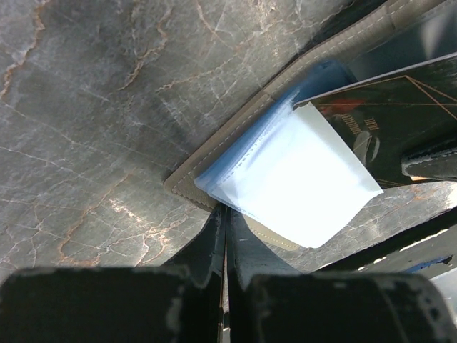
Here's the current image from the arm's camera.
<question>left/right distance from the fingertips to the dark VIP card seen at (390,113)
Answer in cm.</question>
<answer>6 centimeters to the right</answer>
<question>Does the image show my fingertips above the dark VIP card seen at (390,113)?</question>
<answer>no</answer>
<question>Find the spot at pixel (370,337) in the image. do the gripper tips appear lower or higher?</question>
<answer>higher</answer>
